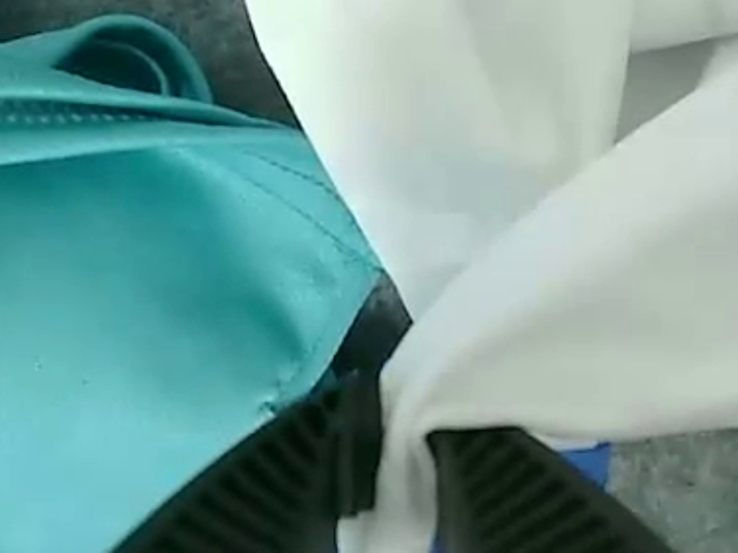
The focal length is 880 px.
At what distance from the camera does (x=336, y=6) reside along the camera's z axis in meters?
0.152

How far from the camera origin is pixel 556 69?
0.147 meters

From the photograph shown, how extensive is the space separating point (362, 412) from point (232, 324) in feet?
0.166

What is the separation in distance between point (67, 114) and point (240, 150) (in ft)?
0.096

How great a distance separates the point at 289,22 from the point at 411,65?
2.4 cm

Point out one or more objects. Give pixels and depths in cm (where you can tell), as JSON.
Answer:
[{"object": "white shirt", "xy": [699, 228]}, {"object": "teal shirt", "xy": [71, 283], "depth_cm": 15.5}]

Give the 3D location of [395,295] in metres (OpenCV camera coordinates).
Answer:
(0.006, 0.004, 0.189)

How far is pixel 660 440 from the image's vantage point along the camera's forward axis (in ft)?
0.612

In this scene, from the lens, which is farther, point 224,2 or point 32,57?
point 224,2

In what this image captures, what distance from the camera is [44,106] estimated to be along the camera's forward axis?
14.8 cm

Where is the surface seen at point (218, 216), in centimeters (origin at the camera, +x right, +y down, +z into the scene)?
(-2.8, -1.1, 17.0)

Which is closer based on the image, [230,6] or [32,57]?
[32,57]

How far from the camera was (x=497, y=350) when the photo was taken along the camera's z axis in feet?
0.428

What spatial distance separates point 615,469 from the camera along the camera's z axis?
0.190 metres

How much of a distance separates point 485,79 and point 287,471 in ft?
0.244

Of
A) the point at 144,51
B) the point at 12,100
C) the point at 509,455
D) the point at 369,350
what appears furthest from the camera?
the point at 369,350

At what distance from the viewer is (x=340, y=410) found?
4.77 inches

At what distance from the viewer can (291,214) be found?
172 mm
